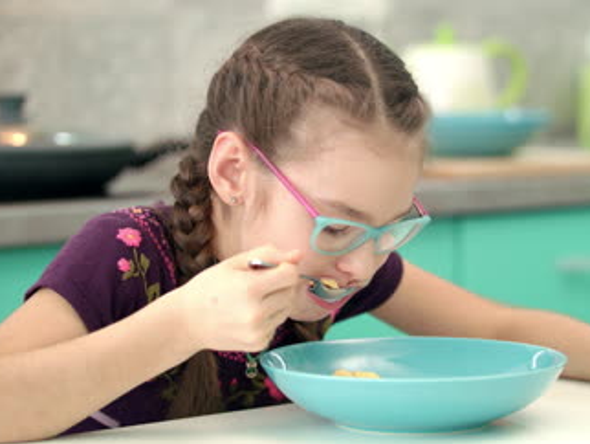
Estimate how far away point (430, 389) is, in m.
0.99
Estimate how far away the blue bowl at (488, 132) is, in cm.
248.6
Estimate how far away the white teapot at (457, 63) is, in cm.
263.9
